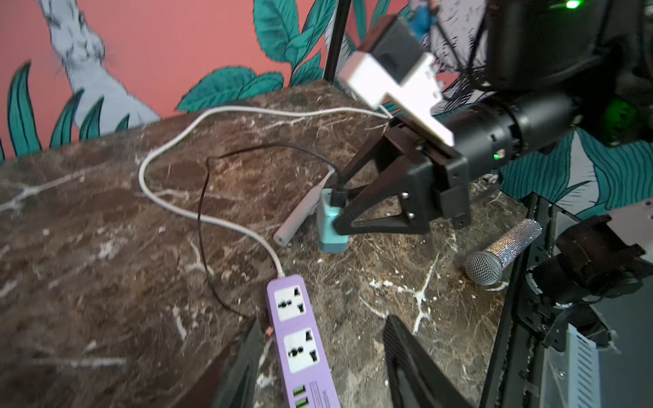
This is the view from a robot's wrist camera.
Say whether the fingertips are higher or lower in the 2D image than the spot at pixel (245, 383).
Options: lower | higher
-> higher
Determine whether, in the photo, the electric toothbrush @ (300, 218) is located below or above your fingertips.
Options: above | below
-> above
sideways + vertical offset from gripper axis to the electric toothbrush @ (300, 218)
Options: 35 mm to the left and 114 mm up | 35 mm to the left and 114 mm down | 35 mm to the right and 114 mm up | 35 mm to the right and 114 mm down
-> 35 mm to the left and 114 mm down
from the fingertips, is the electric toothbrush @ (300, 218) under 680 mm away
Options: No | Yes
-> Yes
